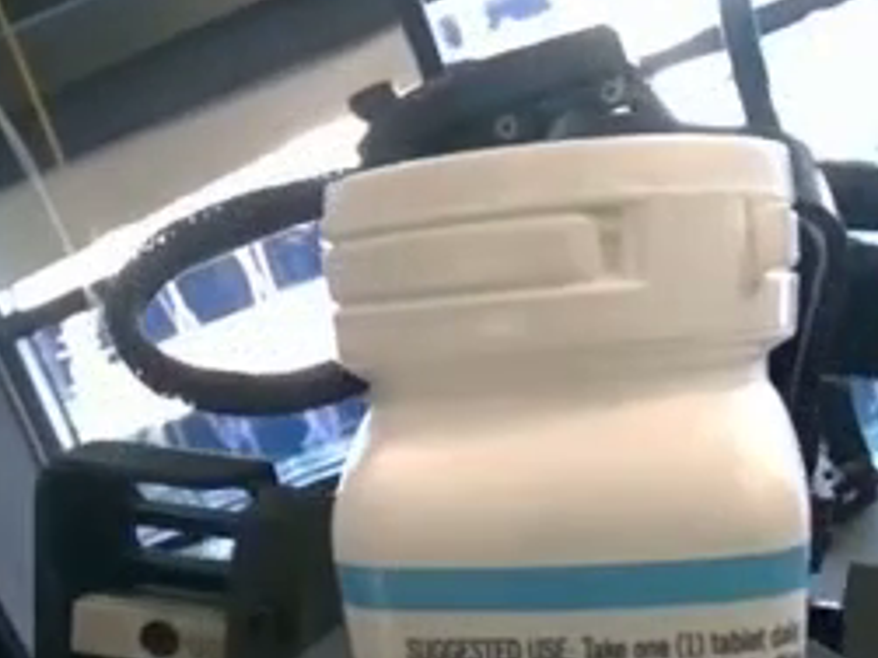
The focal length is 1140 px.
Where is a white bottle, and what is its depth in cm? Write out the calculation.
Location: (575, 512)
Endpoints: (350, 627), (801, 610)
Span in pixels = sqrt((801 - 350)**2 + (627 - 610)**2) = 451 px
True span ~ 3.3 cm
Depth = focal length * true span / span in pixels = 1140 * 3.3 / 451 = 8.3 cm
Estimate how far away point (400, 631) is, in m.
0.083
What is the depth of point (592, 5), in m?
3.735
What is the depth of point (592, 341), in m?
0.079
